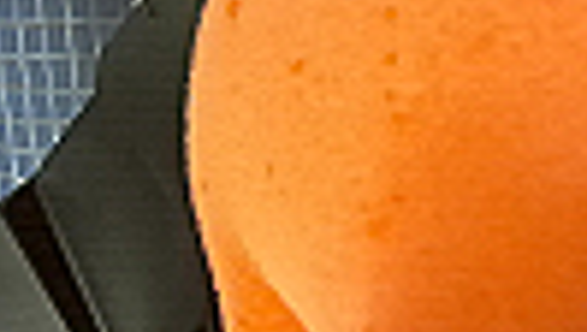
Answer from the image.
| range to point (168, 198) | 45.4 centimetres. |
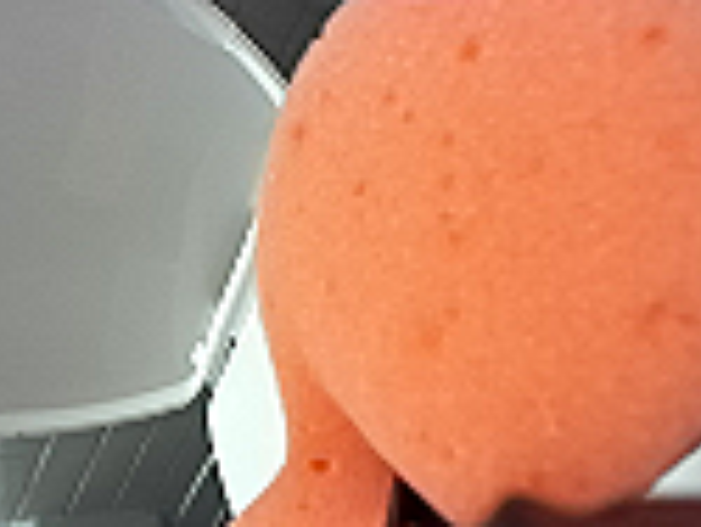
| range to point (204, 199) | 40.9 centimetres. |
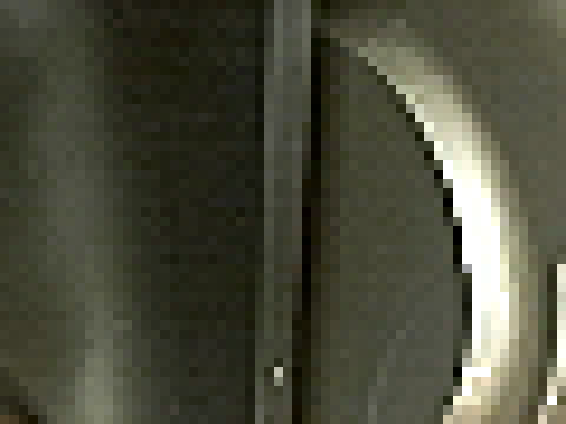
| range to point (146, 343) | 21.0 centimetres. |
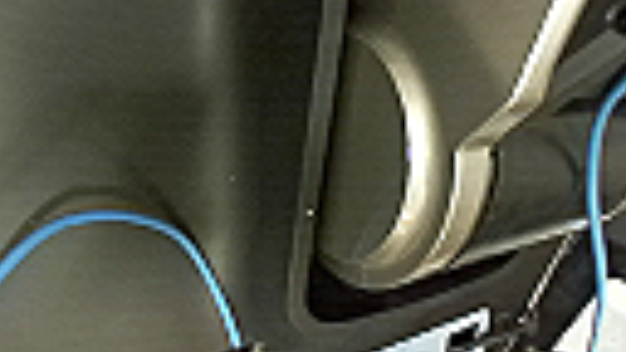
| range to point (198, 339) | 23.3 centimetres. |
